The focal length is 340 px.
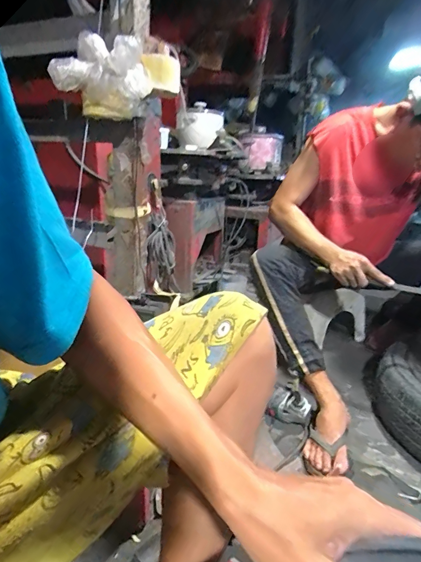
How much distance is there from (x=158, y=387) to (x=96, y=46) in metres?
0.567

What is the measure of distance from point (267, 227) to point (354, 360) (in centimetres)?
90.1

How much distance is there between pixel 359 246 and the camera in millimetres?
1224

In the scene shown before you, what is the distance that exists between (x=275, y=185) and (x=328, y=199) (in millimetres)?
964

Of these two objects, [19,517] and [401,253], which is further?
[401,253]

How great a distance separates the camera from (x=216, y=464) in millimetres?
243

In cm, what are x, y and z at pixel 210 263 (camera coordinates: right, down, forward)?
(-0.3, -9.5, 182.8)

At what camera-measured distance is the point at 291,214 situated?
1.035 meters

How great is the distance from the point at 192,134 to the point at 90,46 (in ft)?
3.085

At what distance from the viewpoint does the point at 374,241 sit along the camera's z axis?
1152 mm

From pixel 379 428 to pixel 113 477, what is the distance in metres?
0.821

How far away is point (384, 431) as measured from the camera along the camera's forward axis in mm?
868

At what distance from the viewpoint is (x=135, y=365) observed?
0.288m

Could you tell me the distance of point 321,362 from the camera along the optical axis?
0.866 meters

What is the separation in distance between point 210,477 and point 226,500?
0.018 m

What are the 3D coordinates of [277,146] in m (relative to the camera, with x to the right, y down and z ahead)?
(0.401, -0.813, 2.054)

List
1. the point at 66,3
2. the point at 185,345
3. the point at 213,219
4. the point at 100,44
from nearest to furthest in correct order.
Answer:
1. the point at 185,345
2. the point at 100,44
3. the point at 66,3
4. the point at 213,219

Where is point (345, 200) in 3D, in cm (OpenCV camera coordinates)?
(40.3, -24.2, 102.1)

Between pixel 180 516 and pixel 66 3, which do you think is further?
pixel 66 3

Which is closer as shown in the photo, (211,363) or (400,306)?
(211,363)

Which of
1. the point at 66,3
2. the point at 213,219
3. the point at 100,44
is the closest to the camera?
the point at 100,44

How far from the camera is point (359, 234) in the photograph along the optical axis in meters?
1.175

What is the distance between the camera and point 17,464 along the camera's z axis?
0.862 ft
